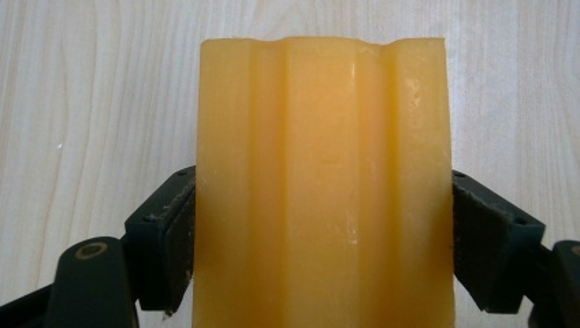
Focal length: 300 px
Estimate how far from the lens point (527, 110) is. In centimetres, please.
Roughly 16.6 centimetres.

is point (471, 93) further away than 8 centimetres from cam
Yes.

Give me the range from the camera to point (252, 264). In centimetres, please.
Approximately 7.4 centimetres.

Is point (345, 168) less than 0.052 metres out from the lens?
No.

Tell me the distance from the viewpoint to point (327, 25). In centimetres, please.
Around 17.6 centimetres.

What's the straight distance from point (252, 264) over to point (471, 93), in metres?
It's about 0.161 metres.

